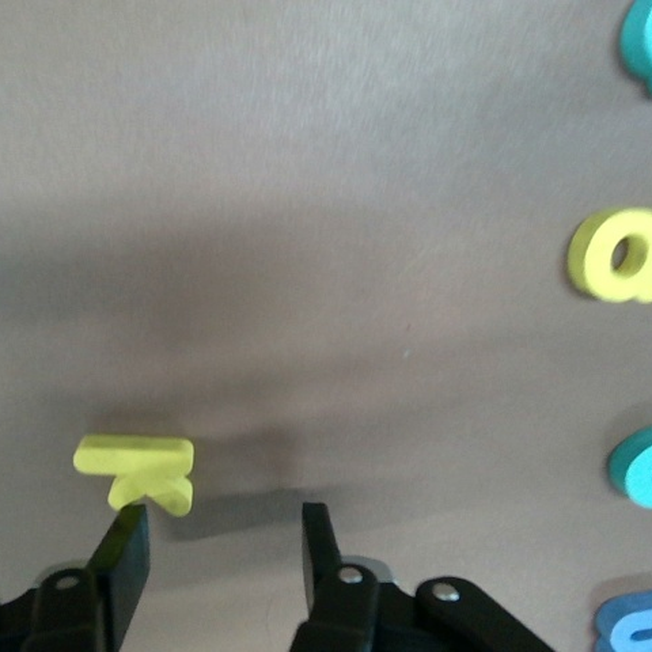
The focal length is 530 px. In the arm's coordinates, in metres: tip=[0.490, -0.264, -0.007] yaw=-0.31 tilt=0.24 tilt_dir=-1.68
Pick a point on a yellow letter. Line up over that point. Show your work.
Yellow letter: at (651, 234)
Spot straight below the gripper: (225, 525)
Gap right in the picture ≈ 0.117 m
Gap up in the picture ≈ 0.090 m
Picture right, in the arm's axes = (cos(yaw), sin(yaw)) = (cos(-0.31), sin(-0.31)) = (0.952, -0.305)
Picture up, in the arm's axes = (-sin(yaw), cos(yaw)) = (0.305, 0.952)
Move = gap right × picture right + gap up × picture up = 0.117 × (0.952, -0.305) + 0.090 × (0.305, 0.952) = (0.139, 0.050) m
Target = tip + move = (0.490, -0.264) + (0.139, 0.050) = (0.629, -0.214) m
Length of the move = √(0.139² + 0.050²) = 0.148 m
Lined up before moving (within 0.02 m)? 0.148 ≥ 0.02, so no
